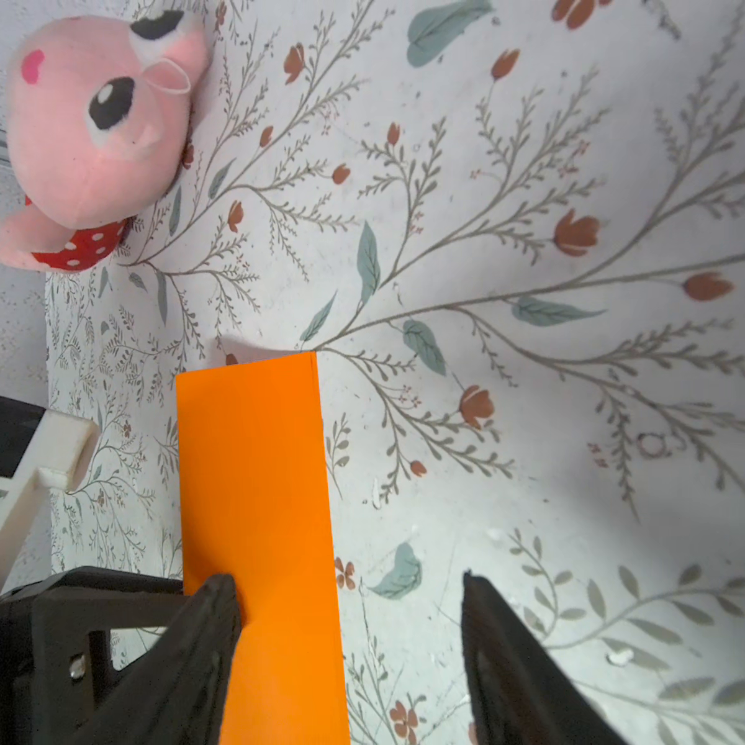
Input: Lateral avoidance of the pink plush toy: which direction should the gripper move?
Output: right
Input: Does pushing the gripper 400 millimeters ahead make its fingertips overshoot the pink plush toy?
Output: Yes
